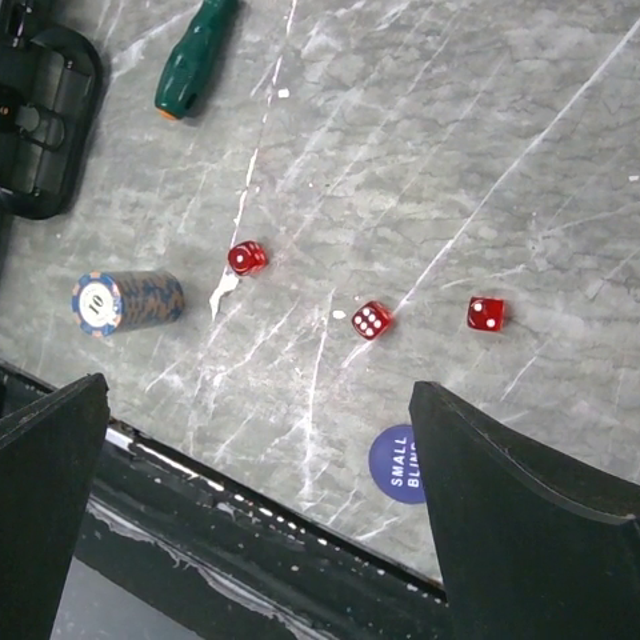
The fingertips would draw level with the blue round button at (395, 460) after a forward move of 3.1 inches.
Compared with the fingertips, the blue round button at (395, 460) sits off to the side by 3.0 inches right.
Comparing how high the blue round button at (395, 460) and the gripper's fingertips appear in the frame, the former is lower.
